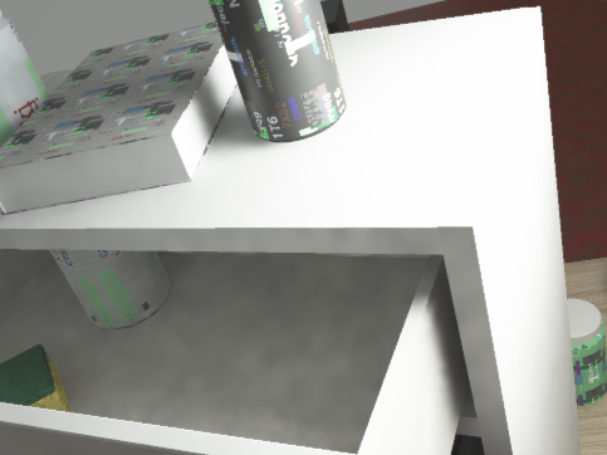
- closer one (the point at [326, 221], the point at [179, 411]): The point at [326, 221]
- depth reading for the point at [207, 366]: 523mm
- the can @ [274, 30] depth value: 422mm
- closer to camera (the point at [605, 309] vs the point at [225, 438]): The point at [225, 438]
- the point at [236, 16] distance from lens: 420mm
